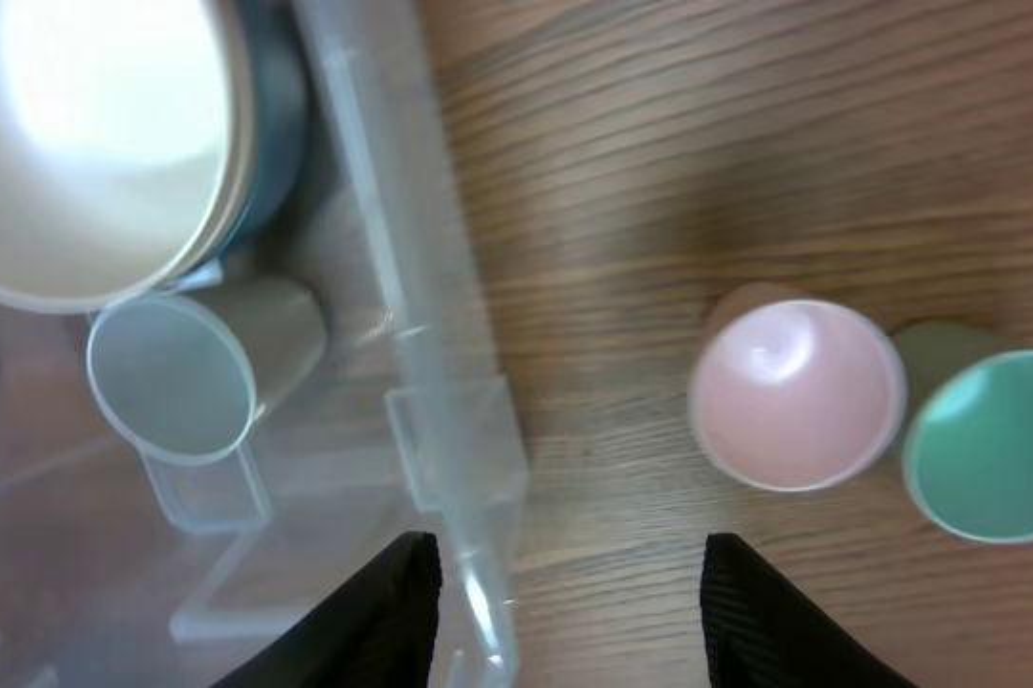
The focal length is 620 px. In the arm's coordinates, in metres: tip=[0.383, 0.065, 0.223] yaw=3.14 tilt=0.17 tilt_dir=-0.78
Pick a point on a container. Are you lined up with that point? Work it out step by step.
Container: at (140, 564)
Going straight down, the gripper lands at: (618, 274)
Offset right in the picture ≈ -0.319 m
Offset up in the picture ≈ -0.213 m
Picture right, in the arm's axes = (cos(yaw), sin(yaw)) = (cos(3.14), sin(3.14)) = (-1.000, 0.002)
Picture up, in the arm's axes = (-sin(yaw), cos(yaw)) = (-0.002, -1.000)
Move = offset right * picture right + offset up * picture up = -0.319 * (-1.000, 0.002) + (-0.213) * (-0.002, -1.000) = (0.319, 0.212) m
Goal = tip + move = (0.383, 0.065) + (0.319, 0.212) = (0.702, 0.277) m
Length of the move = sqrt(0.319^2 + 0.212^2) = 0.383 m
Lined up (within 0.02 m)? 0.383 >= 0.02, so no
